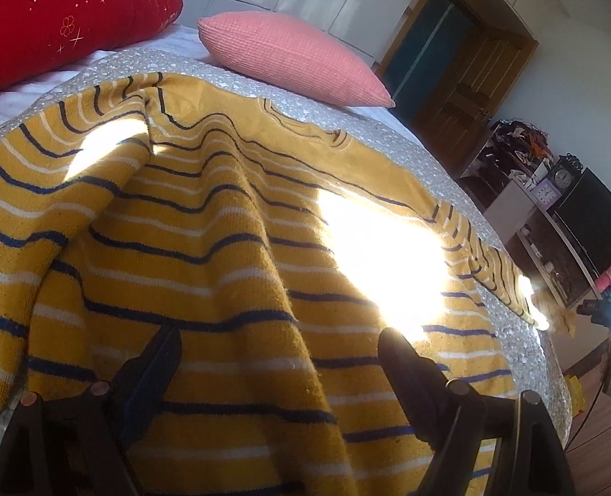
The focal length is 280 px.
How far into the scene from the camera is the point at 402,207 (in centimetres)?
30.2

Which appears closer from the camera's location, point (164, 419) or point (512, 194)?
point (164, 419)

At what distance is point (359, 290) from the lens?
0.182m

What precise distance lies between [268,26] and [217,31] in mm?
94

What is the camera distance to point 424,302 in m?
0.206

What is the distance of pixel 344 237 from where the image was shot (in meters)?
0.225

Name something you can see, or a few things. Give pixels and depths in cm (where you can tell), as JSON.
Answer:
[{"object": "red pillow", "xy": [22, 33]}, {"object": "yellow sweater", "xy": [236, 238], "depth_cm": 14.2}, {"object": "pink pillow", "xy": [292, 65], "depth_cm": 44.4}]

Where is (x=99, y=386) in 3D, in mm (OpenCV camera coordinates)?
(-60, 41, 59)

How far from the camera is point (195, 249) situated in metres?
0.147

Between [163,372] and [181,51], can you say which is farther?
[181,51]

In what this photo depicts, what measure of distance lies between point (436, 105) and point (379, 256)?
3217 mm

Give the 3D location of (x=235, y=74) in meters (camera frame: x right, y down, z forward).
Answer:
(-0.129, -0.341, 0.462)

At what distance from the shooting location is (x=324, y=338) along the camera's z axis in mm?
144

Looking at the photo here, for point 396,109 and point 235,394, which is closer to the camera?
point 235,394

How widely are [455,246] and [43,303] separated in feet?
1.211

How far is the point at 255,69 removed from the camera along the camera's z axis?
44.9 cm

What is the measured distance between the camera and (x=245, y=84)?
15.76 inches

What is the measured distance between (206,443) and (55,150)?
21.3 cm
